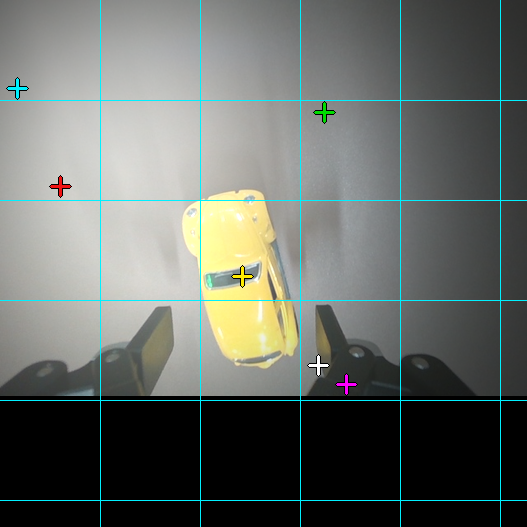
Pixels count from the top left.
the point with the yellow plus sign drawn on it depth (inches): 5.7
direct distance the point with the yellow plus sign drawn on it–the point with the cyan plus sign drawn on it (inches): 6.2
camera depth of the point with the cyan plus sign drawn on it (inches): 6.7
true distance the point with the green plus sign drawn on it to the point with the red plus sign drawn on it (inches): 6.1
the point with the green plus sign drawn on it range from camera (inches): 6.6
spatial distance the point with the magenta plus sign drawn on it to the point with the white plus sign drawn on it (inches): 5.1
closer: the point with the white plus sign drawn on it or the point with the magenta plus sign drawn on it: point with the magenta plus sign drawn on it
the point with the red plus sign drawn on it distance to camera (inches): 7.1
